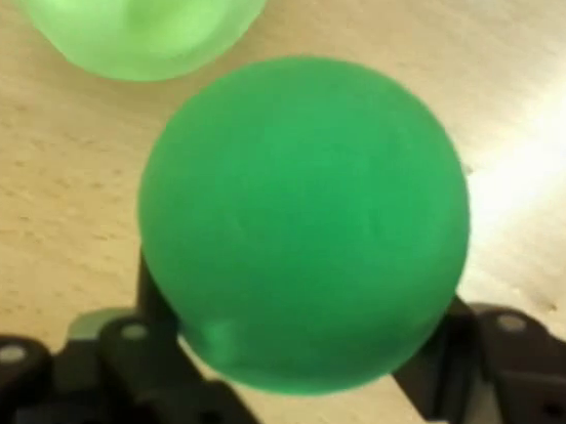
What's farther from the viewpoint: the spot at (79, 33) or the spot at (93, 287)?
Answer:
The spot at (93, 287)
closest to cam between the spot at (530, 62) and the green ball seen at (305, 221)?
Answer:
The green ball seen at (305, 221)
Of the spot at (160, 295) and the spot at (122, 358), is the latter farther from the camera?
Answer:
Nope
Which one is farther, camera-wise: the spot at (361, 211) or the spot at (40, 238)?
Answer:
The spot at (40, 238)
